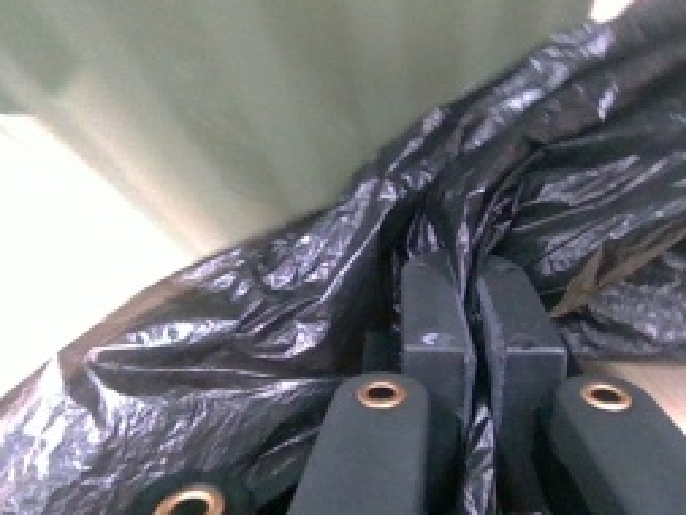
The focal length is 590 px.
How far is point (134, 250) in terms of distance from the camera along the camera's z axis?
18.8cm

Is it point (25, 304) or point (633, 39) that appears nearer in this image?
point (633, 39)

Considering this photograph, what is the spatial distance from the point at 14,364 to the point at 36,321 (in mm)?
13

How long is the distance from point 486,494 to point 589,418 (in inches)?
0.73

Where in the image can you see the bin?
(272, 52)

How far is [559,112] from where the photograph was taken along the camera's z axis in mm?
106

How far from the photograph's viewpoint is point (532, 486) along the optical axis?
0.238 feet

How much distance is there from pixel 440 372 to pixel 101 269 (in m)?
0.14

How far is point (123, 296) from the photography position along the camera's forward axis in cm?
17.9

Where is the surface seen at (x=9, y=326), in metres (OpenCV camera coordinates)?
(-0.097, 0.020, 0.182)

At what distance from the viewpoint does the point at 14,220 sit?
0.667ft

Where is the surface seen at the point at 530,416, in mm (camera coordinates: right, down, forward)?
(24, 20, 73)

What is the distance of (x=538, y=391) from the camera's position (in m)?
0.07

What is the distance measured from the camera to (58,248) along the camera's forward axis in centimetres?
19.4

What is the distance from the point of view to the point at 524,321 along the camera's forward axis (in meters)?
0.08

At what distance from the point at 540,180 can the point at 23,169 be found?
184mm
